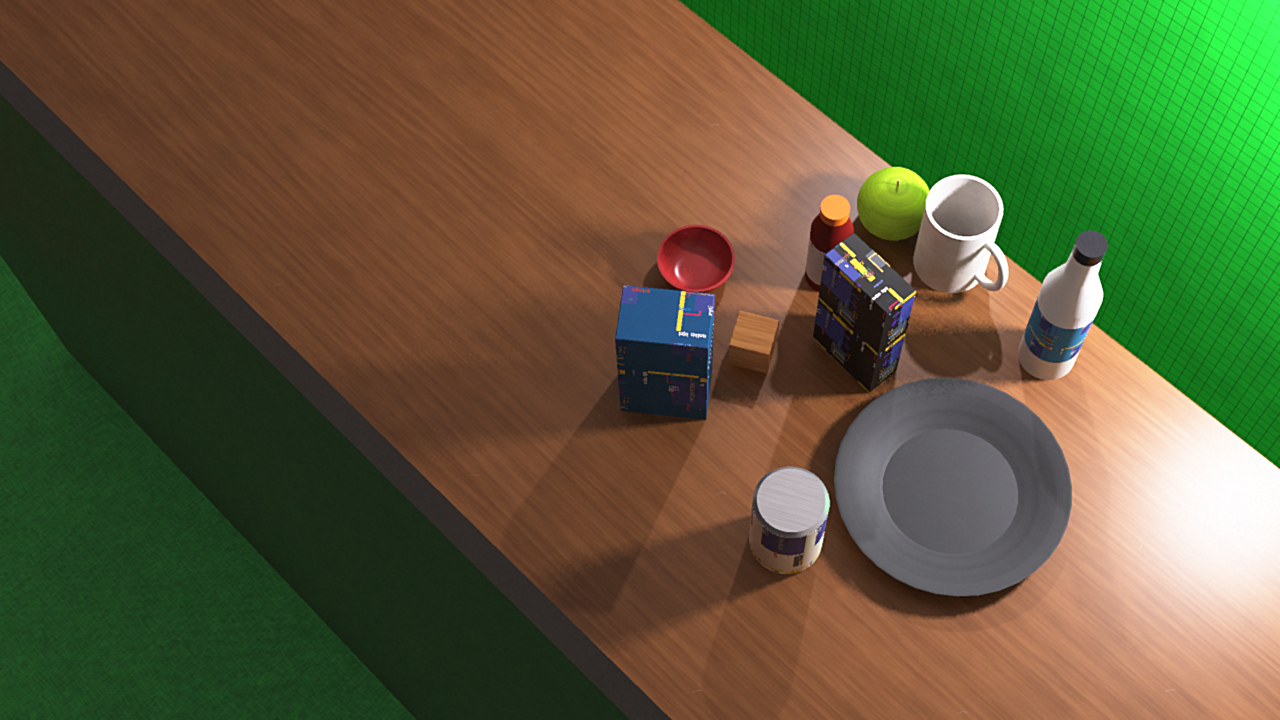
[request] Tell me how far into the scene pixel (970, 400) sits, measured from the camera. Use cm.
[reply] 179
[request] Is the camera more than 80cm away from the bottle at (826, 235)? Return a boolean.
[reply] True
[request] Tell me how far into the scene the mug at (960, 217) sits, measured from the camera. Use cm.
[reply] 187
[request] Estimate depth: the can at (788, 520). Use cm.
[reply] 163
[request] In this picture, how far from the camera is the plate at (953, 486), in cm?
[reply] 176
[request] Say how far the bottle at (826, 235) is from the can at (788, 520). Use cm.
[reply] 32
